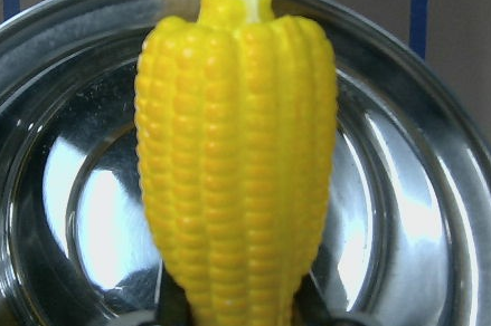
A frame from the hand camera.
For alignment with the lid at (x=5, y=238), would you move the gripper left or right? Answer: Left
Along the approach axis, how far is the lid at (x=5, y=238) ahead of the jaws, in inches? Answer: 3.4 inches
